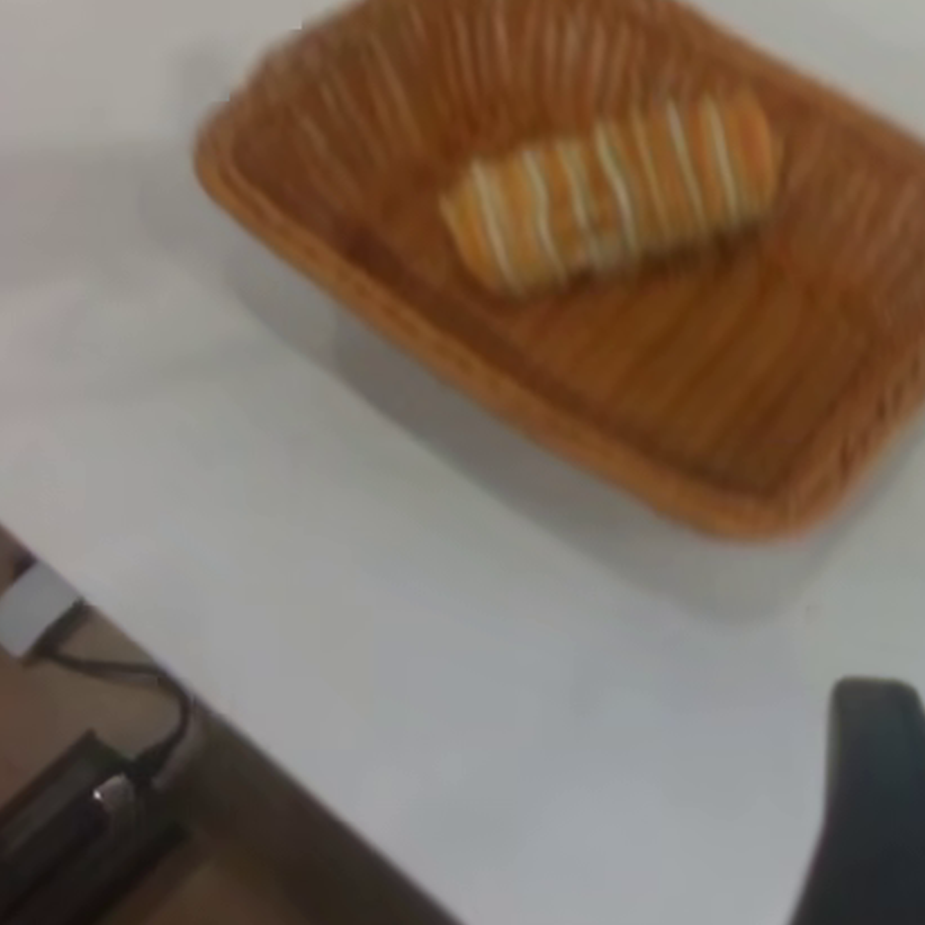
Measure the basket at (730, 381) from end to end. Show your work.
Physical size: about 29.1 cm
Edges: (296, 37), (919, 402)
Size in the image = sqrt((919 - 296)^2 + (402 - 37)^2) = 722 px
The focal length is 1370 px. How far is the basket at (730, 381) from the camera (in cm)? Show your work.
Distance from the camera = focal length * physical size / size in the image = 1370 * 29.1 / 722 = 55.2 cm
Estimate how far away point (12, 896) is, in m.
1.216
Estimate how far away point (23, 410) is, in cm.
58.1
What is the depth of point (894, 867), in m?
0.094
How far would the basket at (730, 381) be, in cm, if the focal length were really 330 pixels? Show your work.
Distance from the camera = focal length * physical size / size in the image = 330 * 29.1 / 722 = 13.3 cm
